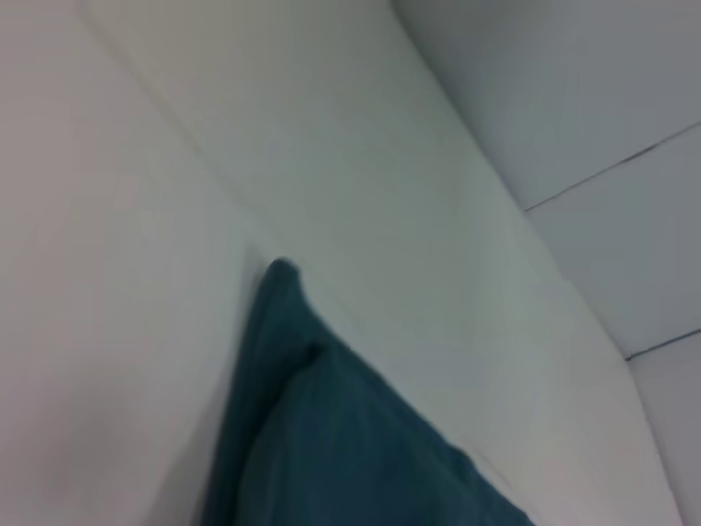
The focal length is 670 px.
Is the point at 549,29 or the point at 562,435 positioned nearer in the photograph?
the point at 562,435

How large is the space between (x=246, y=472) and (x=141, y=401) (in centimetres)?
4.9

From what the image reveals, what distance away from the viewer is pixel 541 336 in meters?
0.74

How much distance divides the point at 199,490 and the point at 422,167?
0.47m

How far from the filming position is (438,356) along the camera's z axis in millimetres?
470

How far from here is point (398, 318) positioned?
440 mm

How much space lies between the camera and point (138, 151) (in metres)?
0.29

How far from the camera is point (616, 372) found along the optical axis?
104.3 centimetres

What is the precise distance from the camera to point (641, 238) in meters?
1.01

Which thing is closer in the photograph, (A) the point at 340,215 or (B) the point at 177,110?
(B) the point at 177,110

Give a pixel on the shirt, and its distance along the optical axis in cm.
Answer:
(329,437), 30.1 cm

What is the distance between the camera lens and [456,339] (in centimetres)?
51.4

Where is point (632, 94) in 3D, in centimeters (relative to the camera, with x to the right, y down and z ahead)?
(37.7, -22.5, 87.9)

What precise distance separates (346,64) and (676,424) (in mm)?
805

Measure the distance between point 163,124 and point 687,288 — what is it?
3.229 ft

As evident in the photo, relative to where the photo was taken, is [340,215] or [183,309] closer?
[183,309]

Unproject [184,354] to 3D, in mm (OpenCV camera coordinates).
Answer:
(-62, 34, 261)

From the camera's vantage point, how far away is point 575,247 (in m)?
1.03
